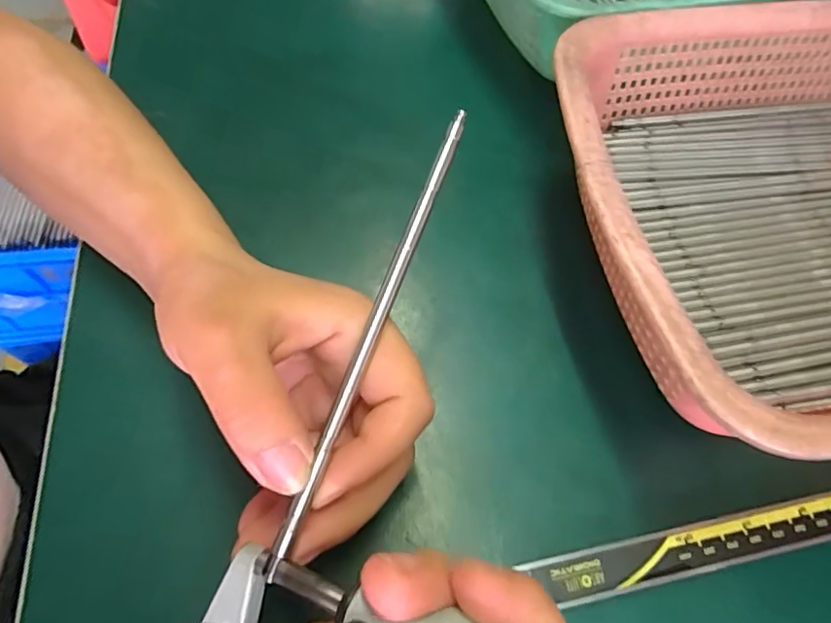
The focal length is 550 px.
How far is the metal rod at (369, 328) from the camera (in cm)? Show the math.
Opposite edges: (464, 110), (269, 581)
True size ≈ 16.8 cm
Size in the image = √((464 − 269)² + (581 − 110)²) = 510 px
Depth = focal length × true size ÷ size in the image = 550 × 16.8 ÷ 510 = 18.1 cm
